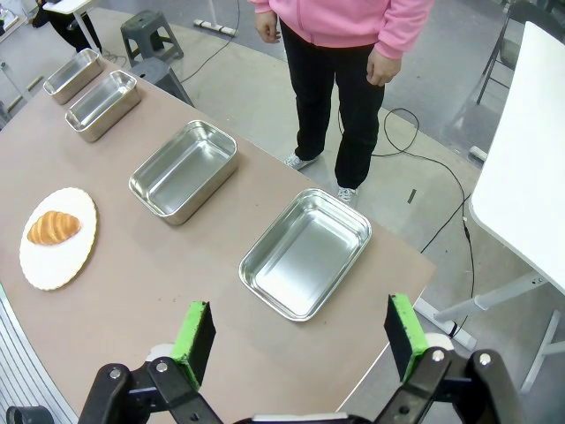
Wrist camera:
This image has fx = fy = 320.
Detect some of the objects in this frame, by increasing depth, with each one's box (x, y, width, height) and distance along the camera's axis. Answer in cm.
1. rectangular metal tray: [239, 189, 133, 133]; 49.5 cm
2. croissant: [27, 211, 53, 35]; 50.4 cm
3. white round plate: [19, 188, 78, 103]; 50.4 cm
4. white table: [417, 23, 148, 369]; 52.2 cm
5. rectangular metal tray: [129, 120, 108, 105]; 57.1 cm
6. rectangular metal tray: [43, 49, 60, 55]; 68.1 cm
7. rectangular metal tray: [65, 71, 75, 71]; 68.9 cm
8. gray plastic stool: [131, 57, 63, 50]; 143.7 cm
9. gray plastic stool: [121, 11, 63, 56]; 175.6 cm

